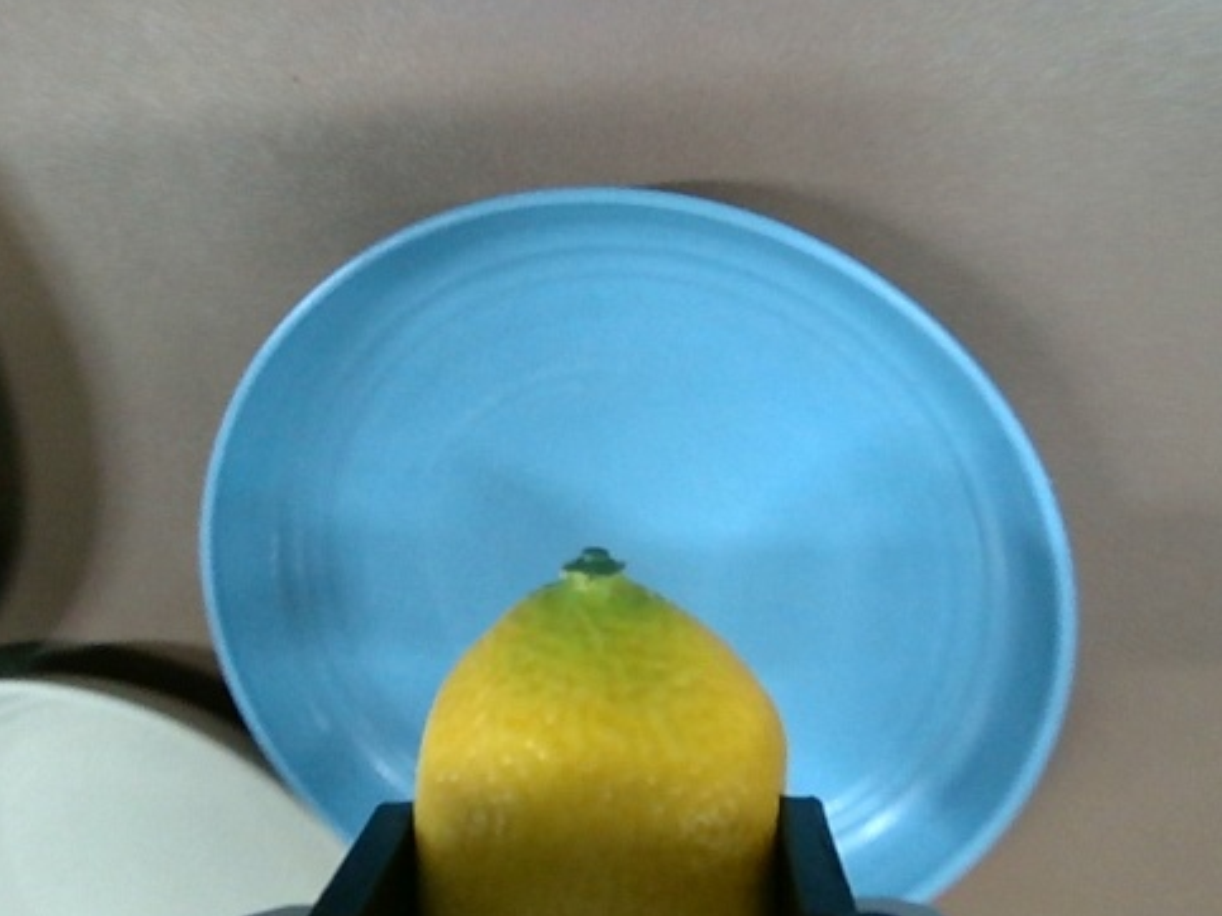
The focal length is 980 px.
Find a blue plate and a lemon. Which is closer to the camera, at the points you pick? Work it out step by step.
Blue plate: pixel (684, 479), depth ≈ 22.6 cm
Lemon: pixel (600, 821), depth ≈ 13.1 cm
Depths: 13.1 < 22.6
Closer: lemon
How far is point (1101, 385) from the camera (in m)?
0.211
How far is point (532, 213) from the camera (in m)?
0.197
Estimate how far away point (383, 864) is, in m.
0.136
